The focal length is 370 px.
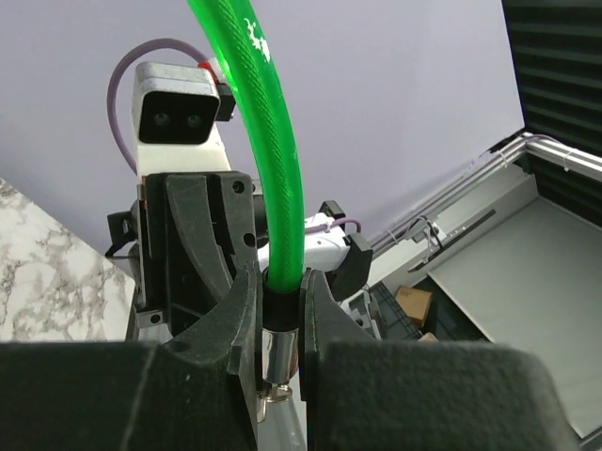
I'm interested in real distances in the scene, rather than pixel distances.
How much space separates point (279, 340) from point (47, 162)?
2.370ft

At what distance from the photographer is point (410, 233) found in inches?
35.56

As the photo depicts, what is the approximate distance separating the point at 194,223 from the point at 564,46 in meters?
2.69

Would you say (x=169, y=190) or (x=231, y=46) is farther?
(x=169, y=190)

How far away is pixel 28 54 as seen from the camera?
0.58 metres

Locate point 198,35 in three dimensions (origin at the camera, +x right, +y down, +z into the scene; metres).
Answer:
(-0.182, -0.334, 0.626)

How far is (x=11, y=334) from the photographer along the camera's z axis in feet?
1.52

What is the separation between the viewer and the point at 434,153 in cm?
86.1

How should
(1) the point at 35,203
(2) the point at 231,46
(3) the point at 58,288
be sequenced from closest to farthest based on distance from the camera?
(2) the point at 231,46 → (3) the point at 58,288 → (1) the point at 35,203

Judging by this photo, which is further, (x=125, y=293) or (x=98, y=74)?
(x=125, y=293)

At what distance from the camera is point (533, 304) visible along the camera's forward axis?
272.2 centimetres

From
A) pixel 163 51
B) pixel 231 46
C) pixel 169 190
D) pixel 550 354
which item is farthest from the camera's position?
pixel 550 354

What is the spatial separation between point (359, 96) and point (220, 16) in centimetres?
71.0

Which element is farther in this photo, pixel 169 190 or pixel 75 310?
pixel 75 310

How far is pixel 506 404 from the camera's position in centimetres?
3.0

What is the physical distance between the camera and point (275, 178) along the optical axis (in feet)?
0.36

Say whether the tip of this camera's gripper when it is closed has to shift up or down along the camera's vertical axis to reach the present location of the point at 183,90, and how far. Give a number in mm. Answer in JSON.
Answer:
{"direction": "up", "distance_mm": 93}

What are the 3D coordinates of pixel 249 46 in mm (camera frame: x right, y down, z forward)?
(-13, -44, 88)

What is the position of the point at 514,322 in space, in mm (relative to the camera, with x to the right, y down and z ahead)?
(1570, 694, 2734)

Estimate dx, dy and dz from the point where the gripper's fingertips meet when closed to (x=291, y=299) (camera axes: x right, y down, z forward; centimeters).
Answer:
(0.3, 0.1, -4.3)

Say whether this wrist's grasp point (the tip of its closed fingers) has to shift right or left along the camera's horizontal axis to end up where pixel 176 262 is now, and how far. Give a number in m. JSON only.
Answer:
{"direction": "left", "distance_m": 0.068}

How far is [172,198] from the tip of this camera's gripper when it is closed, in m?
0.09

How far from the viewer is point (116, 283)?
719 millimetres

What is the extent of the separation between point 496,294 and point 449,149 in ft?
8.10

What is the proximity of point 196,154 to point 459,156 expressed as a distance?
0.80 metres

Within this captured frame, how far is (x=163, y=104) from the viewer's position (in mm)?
196

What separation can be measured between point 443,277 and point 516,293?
0.59 meters
